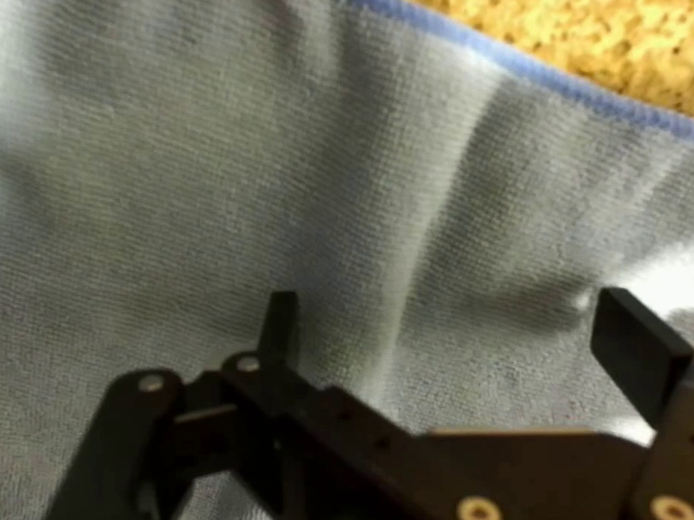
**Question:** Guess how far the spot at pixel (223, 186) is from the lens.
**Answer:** Roughly 15 centimetres

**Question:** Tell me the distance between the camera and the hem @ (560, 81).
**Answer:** Roughly 14 centimetres

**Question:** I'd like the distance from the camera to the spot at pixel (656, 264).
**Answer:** Roughly 16 centimetres

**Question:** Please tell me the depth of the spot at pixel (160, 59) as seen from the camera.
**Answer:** Roughly 14 centimetres

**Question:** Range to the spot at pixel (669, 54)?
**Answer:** Roughly 14 centimetres

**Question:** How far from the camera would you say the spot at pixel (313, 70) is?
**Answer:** Roughly 14 centimetres

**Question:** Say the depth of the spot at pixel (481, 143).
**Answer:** Roughly 15 centimetres

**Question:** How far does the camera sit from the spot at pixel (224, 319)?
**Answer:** Roughly 17 centimetres

